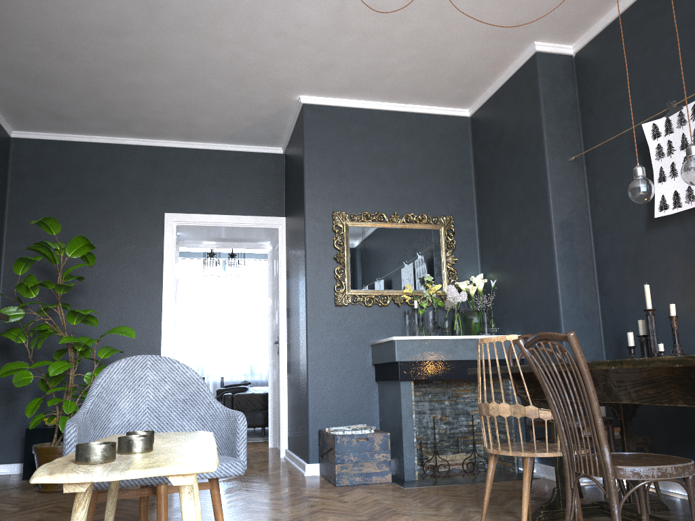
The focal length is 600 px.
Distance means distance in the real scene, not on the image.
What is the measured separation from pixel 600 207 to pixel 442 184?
1.46 metres

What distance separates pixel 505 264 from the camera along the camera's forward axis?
15.3ft

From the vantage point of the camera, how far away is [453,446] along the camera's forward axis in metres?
4.71

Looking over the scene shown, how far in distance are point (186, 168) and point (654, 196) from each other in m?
4.09

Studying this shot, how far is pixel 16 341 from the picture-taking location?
4184 mm

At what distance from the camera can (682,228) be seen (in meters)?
3.35

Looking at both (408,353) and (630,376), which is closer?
(630,376)

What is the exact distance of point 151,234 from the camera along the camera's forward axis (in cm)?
562

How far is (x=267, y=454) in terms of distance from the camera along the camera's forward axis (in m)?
5.78

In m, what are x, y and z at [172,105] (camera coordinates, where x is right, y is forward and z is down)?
(-1.47, 5.06, -1.39)

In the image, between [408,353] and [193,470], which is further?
[408,353]

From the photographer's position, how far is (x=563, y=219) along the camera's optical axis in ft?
13.4

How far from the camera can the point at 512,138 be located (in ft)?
15.1

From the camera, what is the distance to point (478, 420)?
479cm

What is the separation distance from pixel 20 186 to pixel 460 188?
3.93 metres

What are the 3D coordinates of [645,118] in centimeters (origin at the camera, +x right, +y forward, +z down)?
(180, 364, -92)

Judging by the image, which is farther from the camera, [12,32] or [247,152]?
[247,152]

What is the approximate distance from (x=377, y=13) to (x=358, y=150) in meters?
1.33

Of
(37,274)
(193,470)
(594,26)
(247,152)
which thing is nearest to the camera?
(193,470)

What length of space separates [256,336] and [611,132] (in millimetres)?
7331

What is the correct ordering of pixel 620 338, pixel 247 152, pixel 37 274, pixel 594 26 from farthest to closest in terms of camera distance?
pixel 247 152, pixel 37 274, pixel 594 26, pixel 620 338

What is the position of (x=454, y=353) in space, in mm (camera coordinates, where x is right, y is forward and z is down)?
(755, 4252, 591)

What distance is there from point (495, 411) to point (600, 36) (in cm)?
287
